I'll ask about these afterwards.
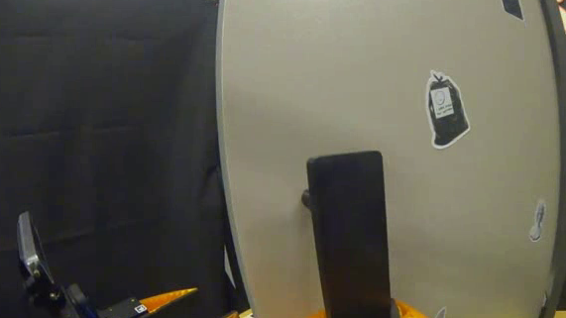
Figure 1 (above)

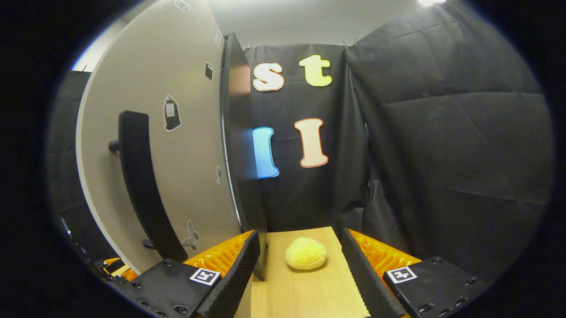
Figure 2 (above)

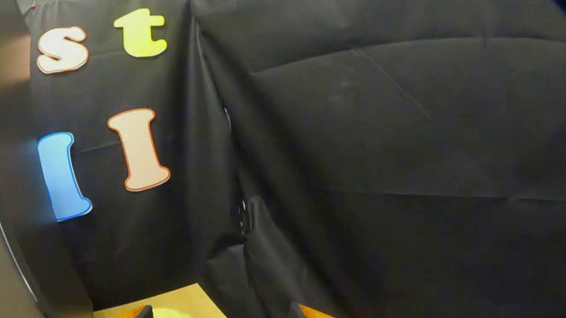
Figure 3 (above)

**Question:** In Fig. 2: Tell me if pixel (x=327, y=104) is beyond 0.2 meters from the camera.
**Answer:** yes

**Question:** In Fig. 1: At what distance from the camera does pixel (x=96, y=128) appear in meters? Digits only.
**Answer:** 0.615

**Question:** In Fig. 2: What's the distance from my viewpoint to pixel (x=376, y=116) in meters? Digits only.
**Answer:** 0.293

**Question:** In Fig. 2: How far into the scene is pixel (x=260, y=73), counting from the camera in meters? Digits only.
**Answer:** 0.369

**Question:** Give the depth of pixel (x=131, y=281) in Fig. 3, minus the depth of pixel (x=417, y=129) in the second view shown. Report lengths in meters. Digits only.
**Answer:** 0.097

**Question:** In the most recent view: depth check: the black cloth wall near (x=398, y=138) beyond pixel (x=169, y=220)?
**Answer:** no

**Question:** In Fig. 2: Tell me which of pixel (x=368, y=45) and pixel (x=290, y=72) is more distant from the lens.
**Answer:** pixel (x=290, y=72)

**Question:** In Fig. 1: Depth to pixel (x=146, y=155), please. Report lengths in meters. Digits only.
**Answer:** 0.702

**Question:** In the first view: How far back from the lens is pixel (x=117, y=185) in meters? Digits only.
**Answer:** 0.660

